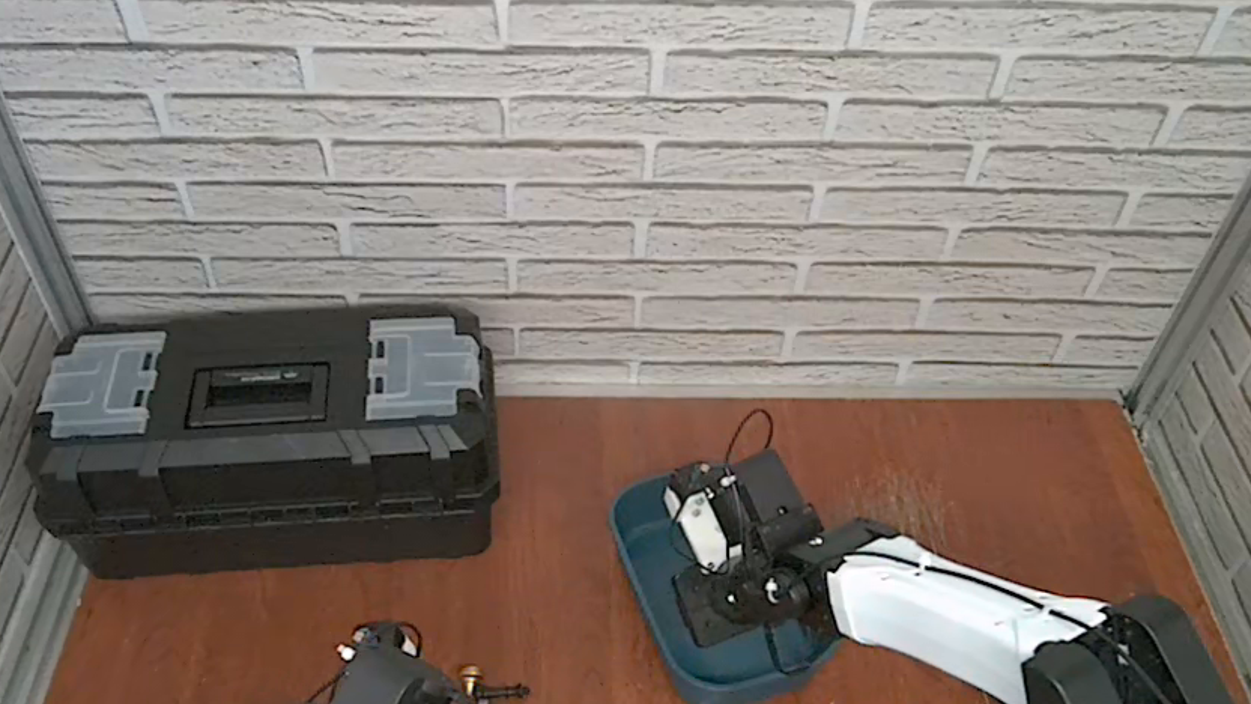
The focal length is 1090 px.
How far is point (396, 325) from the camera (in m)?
1.040
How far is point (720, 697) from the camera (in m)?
0.956
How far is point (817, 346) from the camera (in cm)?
122.3
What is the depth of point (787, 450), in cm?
117.7
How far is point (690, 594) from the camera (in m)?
0.895
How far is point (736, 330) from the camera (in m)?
1.212
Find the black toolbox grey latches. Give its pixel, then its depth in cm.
(311, 432), 95.5 cm
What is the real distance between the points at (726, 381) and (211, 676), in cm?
64.6
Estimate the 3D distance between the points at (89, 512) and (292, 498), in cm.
17.8
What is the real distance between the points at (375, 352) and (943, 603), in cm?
58.6
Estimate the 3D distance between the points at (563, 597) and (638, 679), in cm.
11.8
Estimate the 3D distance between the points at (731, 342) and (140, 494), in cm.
63.8
